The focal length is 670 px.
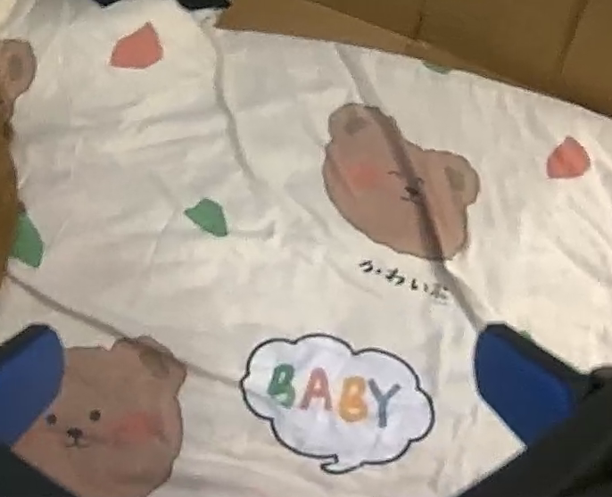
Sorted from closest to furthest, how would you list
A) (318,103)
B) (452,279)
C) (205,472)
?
(205,472) < (452,279) < (318,103)

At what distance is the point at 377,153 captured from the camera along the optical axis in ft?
2.444

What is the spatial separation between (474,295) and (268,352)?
8.46 inches

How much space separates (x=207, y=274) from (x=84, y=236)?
0.454ft

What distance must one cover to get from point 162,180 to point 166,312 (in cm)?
16.1

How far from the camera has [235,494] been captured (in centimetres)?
54.0

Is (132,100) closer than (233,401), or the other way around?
(233,401)

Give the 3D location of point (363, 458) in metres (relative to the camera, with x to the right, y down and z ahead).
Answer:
(0.052, 0.189, 0.558)

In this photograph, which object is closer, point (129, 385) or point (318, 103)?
point (129, 385)

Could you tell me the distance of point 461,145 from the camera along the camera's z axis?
758mm

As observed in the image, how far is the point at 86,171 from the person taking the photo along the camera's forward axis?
69.2 centimetres

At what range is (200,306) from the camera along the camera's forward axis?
62.8 centimetres

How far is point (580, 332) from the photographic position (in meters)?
0.623

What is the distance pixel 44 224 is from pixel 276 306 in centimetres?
26.3

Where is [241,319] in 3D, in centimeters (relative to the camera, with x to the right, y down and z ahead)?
(-6.2, 7.0, 62.5)

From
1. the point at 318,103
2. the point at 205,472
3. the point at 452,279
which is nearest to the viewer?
the point at 205,472

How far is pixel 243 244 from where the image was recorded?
2.195 feet

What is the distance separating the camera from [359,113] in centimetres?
77.8

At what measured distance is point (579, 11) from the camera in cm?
75.2

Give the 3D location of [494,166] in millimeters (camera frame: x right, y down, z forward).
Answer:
(226, -94, 744)

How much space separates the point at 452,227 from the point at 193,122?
0.325 metres

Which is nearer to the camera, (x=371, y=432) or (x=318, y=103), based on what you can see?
(x=371, y=432)

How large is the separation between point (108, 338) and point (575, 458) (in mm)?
573
